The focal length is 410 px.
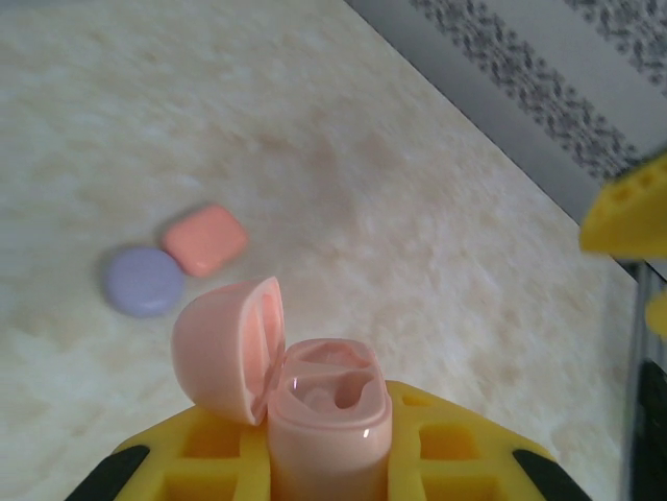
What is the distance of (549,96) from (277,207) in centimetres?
48.4

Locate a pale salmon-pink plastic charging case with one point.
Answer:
[318, 408]

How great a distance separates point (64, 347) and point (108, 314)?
0.03 metres

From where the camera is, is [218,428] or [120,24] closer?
[218,428]

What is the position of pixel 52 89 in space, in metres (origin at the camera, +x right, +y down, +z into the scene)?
(-0.222, -0.133, 0.329)

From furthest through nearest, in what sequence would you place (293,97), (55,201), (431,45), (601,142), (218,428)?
(431,45) > (601,142) > (293,97) > (55,201) > (218,428)

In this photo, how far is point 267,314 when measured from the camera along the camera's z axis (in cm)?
8.5

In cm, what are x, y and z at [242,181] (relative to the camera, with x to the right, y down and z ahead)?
(-7.6, -6.6, 37.1)

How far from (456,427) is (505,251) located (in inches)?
18.72

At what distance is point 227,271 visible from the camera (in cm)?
32.1

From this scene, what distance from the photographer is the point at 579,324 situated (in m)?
0.50

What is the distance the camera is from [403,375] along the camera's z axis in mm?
348

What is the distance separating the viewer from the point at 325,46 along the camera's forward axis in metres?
0.54

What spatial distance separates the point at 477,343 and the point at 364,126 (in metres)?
0.28

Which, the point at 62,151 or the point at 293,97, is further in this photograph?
the point at 293,97

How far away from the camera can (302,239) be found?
0.37 meters

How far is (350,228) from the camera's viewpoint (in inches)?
15.85

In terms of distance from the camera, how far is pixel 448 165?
53.6cm
